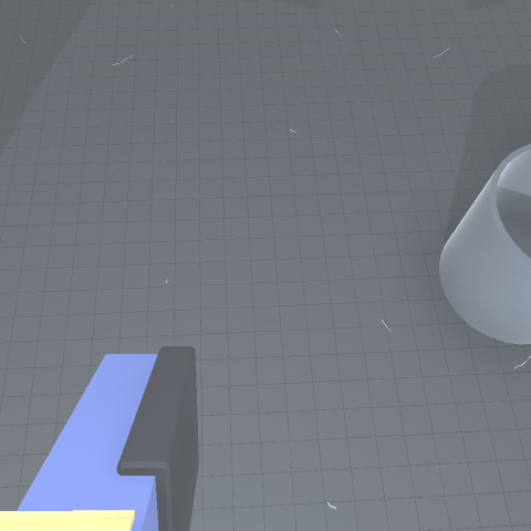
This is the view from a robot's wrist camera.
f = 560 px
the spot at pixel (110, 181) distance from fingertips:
11.6 inches.
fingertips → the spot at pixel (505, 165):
8.5 inches.
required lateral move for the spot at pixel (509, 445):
Right.
